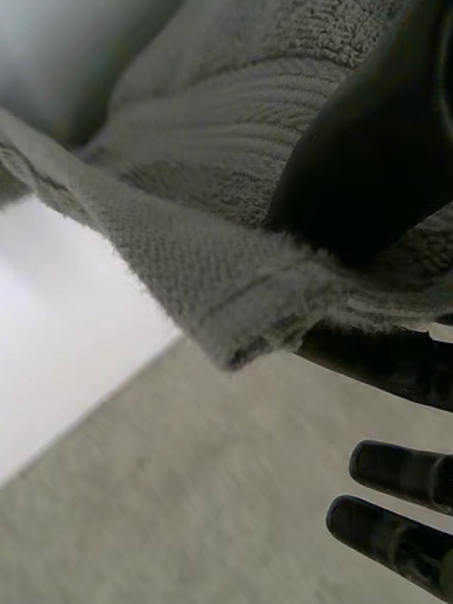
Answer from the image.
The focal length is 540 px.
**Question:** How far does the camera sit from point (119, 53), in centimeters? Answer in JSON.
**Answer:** {"estimate_cm": 37.8}

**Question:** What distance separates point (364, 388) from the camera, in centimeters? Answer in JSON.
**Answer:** {"estimate_cm": 71.9}

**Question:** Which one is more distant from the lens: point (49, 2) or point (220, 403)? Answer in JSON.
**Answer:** {"estimate": "point (220, 403)"}

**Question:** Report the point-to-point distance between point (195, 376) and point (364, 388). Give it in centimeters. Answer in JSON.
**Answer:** {"estimate_cm": 23.1}

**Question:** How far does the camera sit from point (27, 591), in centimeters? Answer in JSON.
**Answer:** {"estimate_cm": 66.6}

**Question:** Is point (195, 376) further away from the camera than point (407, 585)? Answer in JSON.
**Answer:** {"estimate": true}

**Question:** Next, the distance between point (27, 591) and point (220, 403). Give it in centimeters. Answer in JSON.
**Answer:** {"estimate_cm": 34.0}

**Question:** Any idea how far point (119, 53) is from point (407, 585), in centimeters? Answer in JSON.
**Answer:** {"estimate_cm": 62.2}

